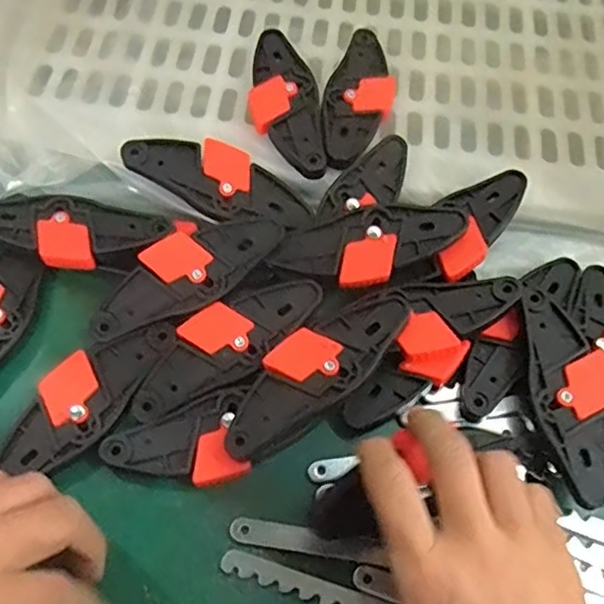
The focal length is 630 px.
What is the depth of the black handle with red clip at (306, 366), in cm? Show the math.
Endpoints: (227, 450), (403, 296)
Physical size ~ 13.3 cm
Apparent size = sqrt((403 - 227)**2 + (450 - 296)**2) = 234 px
Depth = focal length * physical size / apparent size = 630 * 13.3 / 234 = 35.8 cm
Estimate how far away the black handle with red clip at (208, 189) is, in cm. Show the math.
Endpoints: (141, 139), (290, 228)
Physical size ~ 11.1 cm
Apparent size = sqrt((290 - 141)**2 + (228 - 139)**2) = 174 px
Depth = focal length * physical size / apparent size = 630 * 11.1 / 174 = 40.2 cm
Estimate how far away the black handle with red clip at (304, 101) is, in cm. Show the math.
Endpoints: (270, 28), (310, 179)
Physical size ~ 10.9 cm
Apparent size = sqrt((310 - 270)**2 + (179 - 28)**2) = 156 px
Depth = focal length * physical size / apparent size = 630 * 10.9 / 156 = 44.0 cm
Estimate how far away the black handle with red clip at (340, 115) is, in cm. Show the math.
Endpoints: (364, 28), (342, 169)
Physical size ~ 10.1 cm
Apparent size = sqrt((364 - 342)**2 + (169 - 28)**2) = 143 px
Depth = focal length * physical size / apparent size = 630 * 10.1 / 143 = 44.5 cm
